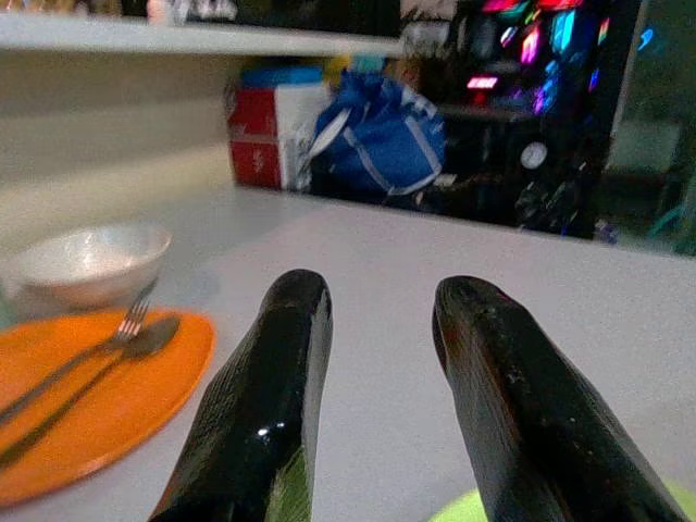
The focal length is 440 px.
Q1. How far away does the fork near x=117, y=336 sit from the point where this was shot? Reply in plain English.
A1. Looking through the camera, the fork near x=117, y=336 is about 14.8 in away.

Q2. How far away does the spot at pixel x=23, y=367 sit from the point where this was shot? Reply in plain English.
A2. Looking through the camera, the spot at pixel x=23, y=367 is about 13.5 in away.

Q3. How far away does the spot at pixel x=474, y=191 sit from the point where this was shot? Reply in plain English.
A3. Looking through the camera, the spot at pixel x=474, y=191 is about 34.6 in away.

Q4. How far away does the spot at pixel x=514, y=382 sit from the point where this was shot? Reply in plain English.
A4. Looking through the camera, the spot at pixel x=514, y=382 is about 2.5 in away.

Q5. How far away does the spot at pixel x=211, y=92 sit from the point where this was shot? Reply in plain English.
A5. Looking through the camera, the spot at pixel x=211, y=92 is about 33.7 in away.

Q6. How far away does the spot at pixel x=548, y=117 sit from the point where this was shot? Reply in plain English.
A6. Looking through the camera, the spot at pixel x=548, y=117 is about 35.0 in away.

